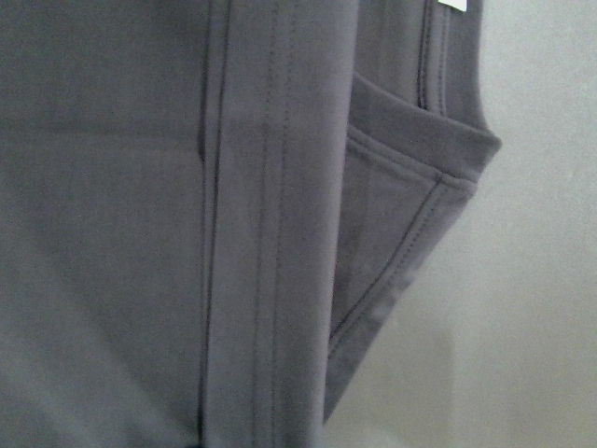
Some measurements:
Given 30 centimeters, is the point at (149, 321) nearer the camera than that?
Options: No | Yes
Yes

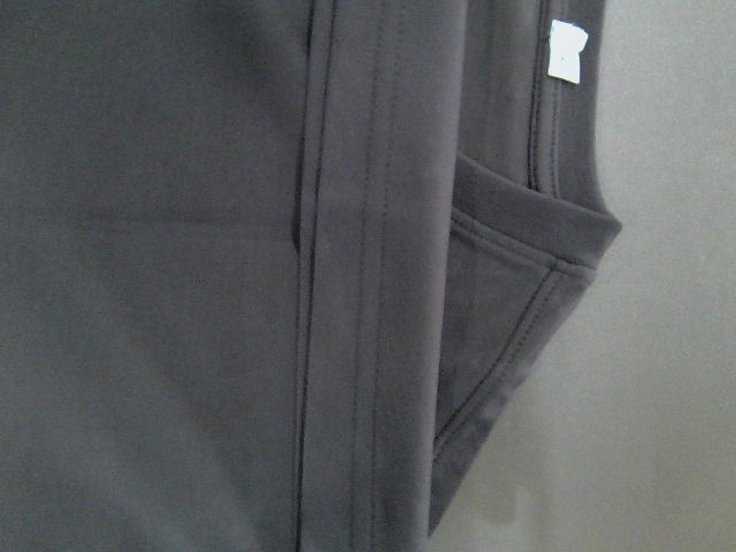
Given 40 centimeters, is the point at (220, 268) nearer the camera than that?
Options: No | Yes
Yes

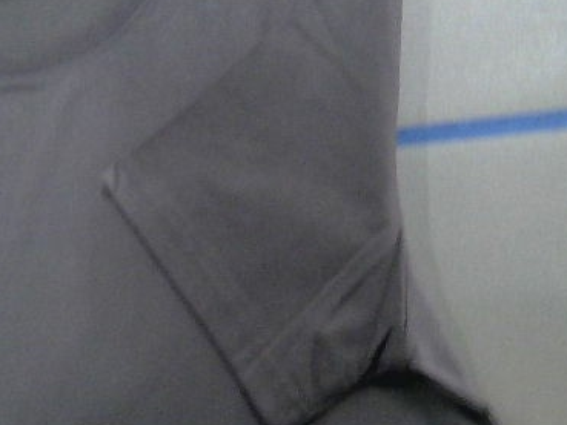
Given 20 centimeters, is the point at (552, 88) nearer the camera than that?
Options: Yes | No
No

